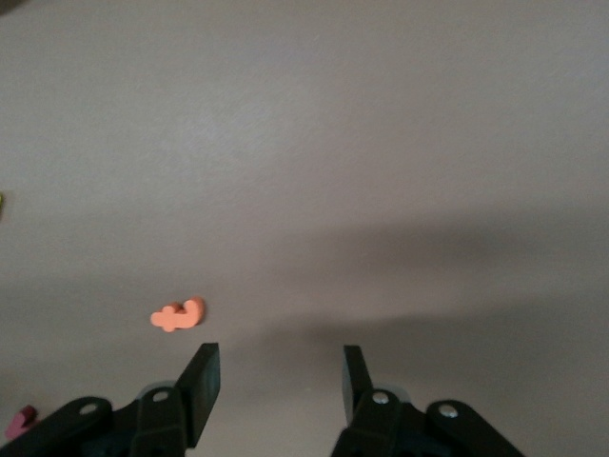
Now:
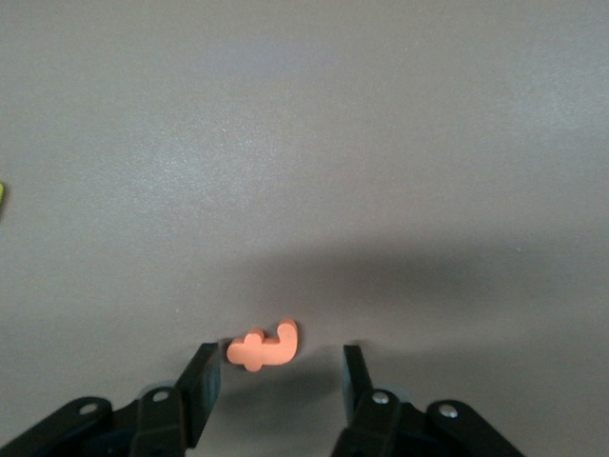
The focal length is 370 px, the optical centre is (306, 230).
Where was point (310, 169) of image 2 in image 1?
[211, 190]
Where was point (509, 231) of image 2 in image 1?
[357, 241]
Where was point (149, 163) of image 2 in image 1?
[99, 181]
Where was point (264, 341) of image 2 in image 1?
[176, 311]
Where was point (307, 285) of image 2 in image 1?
[209, 273]
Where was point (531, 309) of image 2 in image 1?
[372, 300]
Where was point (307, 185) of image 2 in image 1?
[209, 201]
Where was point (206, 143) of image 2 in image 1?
[138, 168]
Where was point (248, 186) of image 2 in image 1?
[168, 200]
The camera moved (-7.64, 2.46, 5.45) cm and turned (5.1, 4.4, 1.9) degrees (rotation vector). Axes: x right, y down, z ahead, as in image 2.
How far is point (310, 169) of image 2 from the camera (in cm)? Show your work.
Same point in image 1: (211, 190)
Lens distortion: small
With the camera's turn undone = (211, 190) rotated by (-5.1, -4.4, -1.9) degrees = (180, 226)
Parallax in x = 180 - 310 = -130 px
Pixels from centre = 180 - 306 = -126 px
Depth = (focal length * move right - pixels from centre * move ahead) / parallax = (370 * (-7.64) - (-126) * 5.45) / (-130) = (-2826.8 - (-686.7)) / (-130) = -2140.1 / (-130) = 16.5 cm
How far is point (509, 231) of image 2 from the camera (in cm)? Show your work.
Same point in image 1: (357, 241)
Lens distortion: small
With the camera's turn undone = (357, 241) rotated by (-5.1, -4.4, -1.9) degrees = (329, 273)
Parallax in x = 329 - 509 = -180 px
Pixels from centre = 329 - 306 = 23 px
Depth = (focal length * move right - pixels from centre * move ahead) / parallax = (370 * (-7.64) - 23 * 5.45) / (-180) = (-2826.8 - 125.35) / (-180) = -2952.15 / (-180) = 16.4 cm
